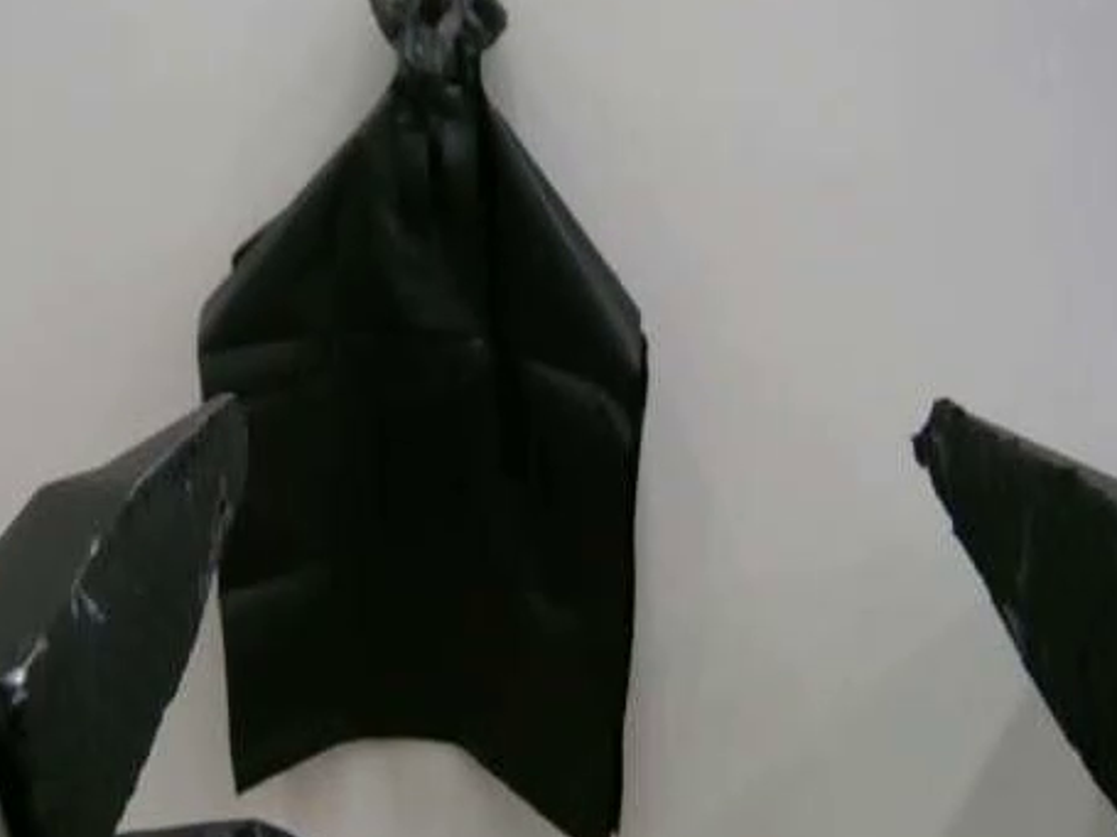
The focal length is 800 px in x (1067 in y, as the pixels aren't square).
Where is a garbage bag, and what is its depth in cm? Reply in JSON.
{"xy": [423, 335], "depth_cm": 52.9}
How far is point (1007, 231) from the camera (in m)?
0.50
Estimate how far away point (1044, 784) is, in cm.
57.7
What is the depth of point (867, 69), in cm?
49.3
